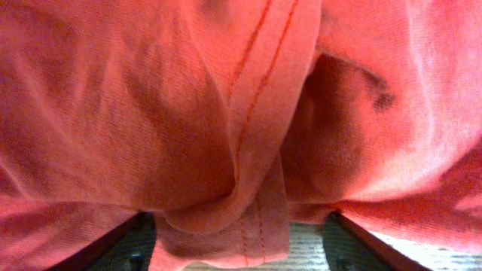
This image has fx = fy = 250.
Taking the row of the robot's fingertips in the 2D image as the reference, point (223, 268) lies below it.
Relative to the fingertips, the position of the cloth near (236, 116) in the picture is higher.
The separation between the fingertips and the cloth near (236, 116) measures 4.4 centimetres.
